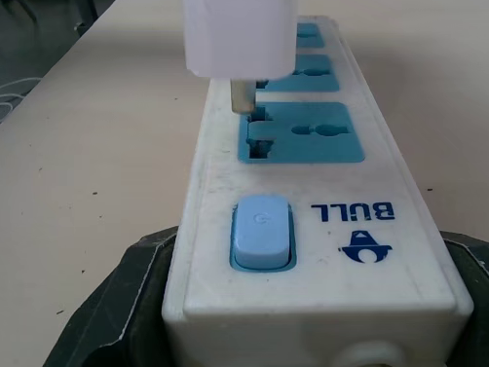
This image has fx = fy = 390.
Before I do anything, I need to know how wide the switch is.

0.4 in.

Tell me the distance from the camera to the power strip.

3.1 in.

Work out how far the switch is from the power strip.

0.4 in.

